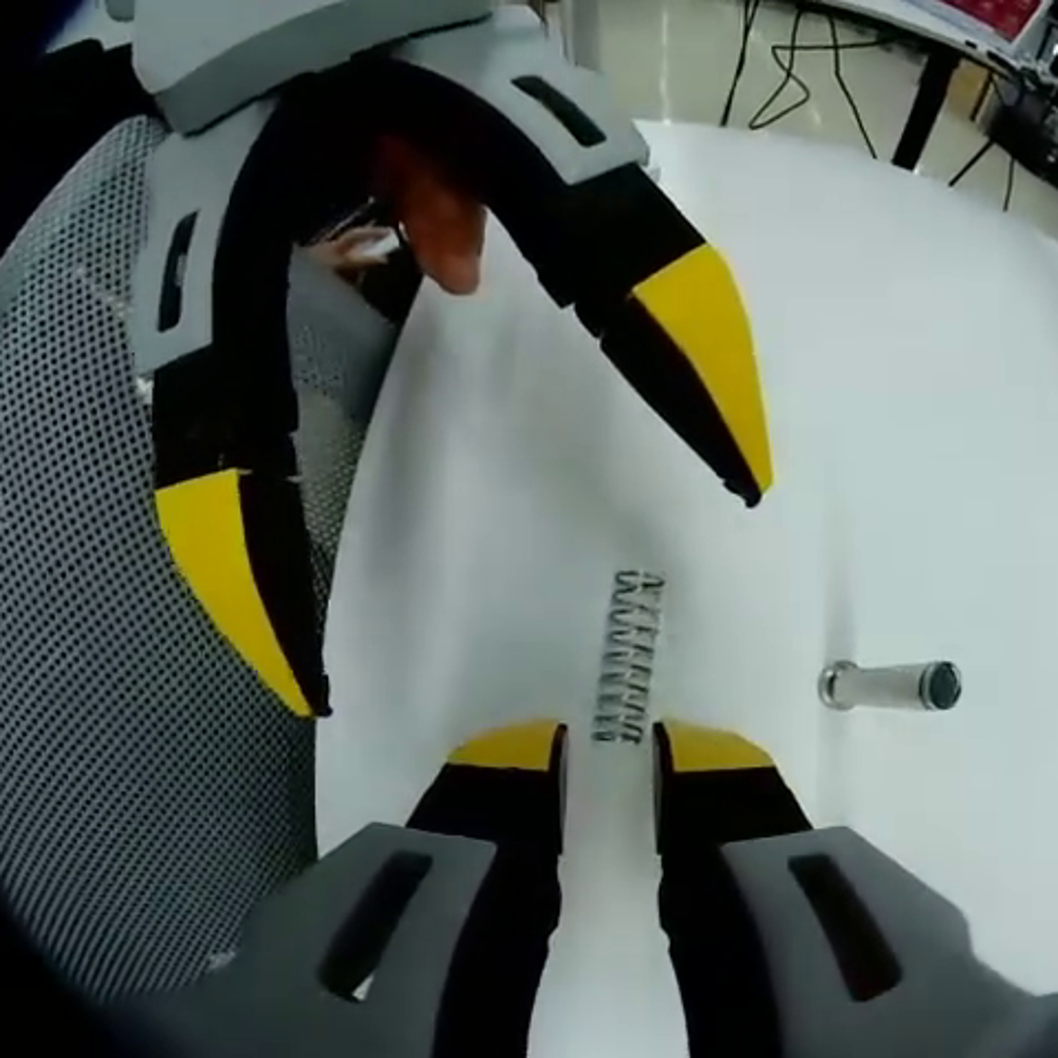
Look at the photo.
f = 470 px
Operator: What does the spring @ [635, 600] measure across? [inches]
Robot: It measures about 0.6 in.
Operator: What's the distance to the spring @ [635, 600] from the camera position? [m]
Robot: Roughly 0.145 m.
